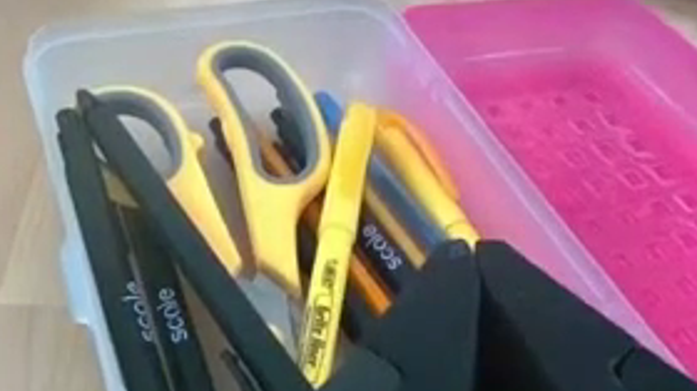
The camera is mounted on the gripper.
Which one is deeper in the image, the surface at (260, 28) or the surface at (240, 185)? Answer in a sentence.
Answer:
Of the surface at (240, 185) and the surface at (260, 28), the more distant from the viewpoint is the surface at (260, 28).
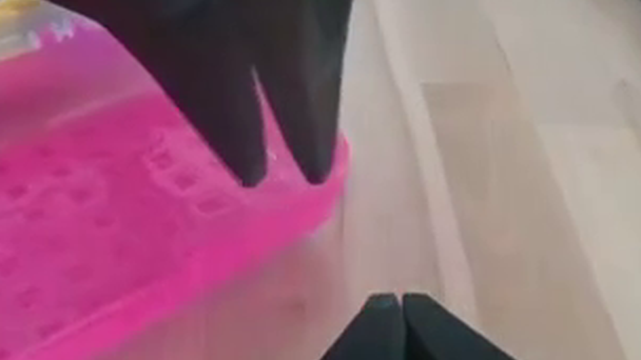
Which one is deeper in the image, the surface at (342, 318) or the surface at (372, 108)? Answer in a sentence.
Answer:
Of the surface at (372, 108) and the surface at (342, 318), the more distant from the viewpoint is the surface at (372, 108).
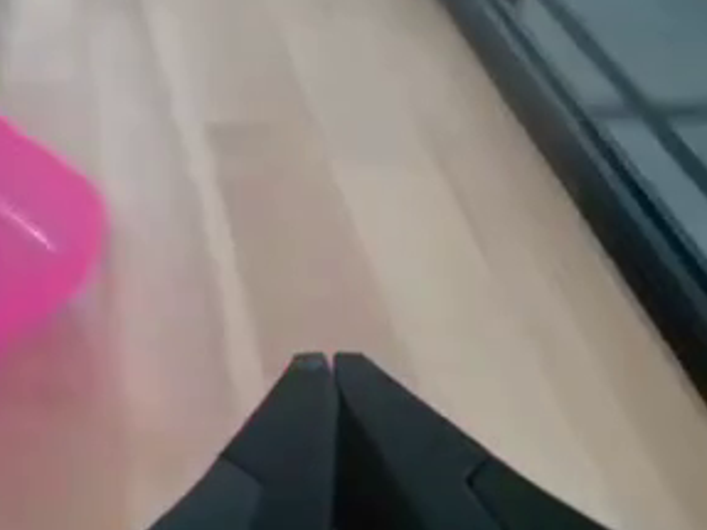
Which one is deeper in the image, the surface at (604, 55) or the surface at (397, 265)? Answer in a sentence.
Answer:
Of the surface at (397, 265) and the surface at (604, 55), the more distant from the viewpoint is the surface at (604, 55).
